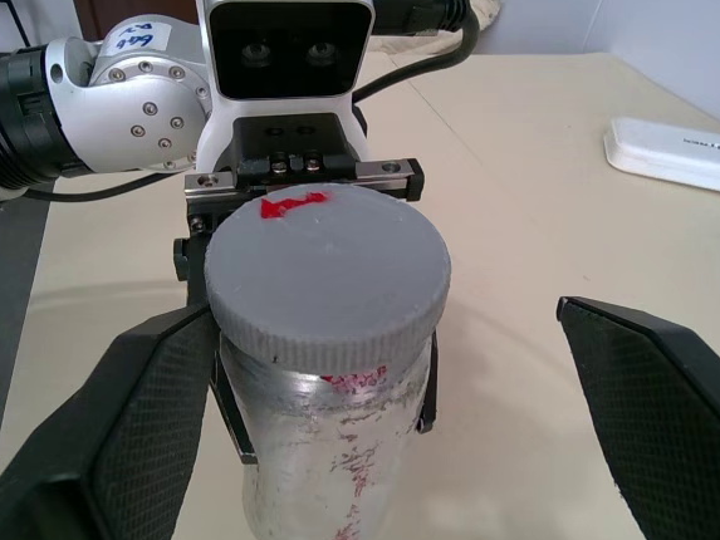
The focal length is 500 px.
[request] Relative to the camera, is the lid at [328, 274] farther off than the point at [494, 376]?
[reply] no
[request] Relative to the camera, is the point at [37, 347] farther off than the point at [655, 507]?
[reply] yes
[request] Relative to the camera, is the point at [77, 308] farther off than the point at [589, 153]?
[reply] no
